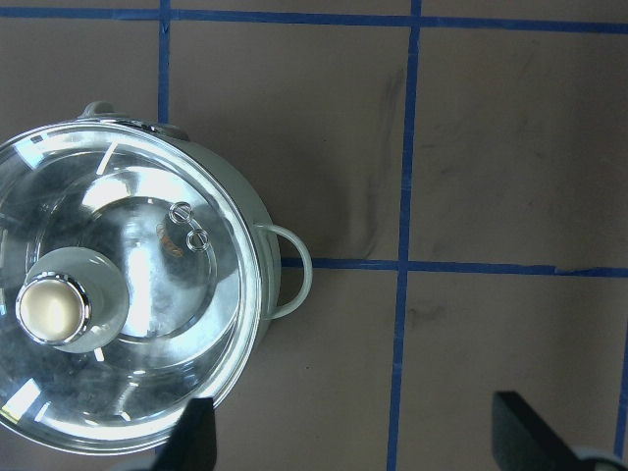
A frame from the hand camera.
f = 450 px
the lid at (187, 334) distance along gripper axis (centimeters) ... 22
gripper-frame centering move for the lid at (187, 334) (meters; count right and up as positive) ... [-0.12, -0.04]
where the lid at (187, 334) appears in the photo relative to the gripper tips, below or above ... above
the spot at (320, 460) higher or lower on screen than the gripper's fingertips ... lower
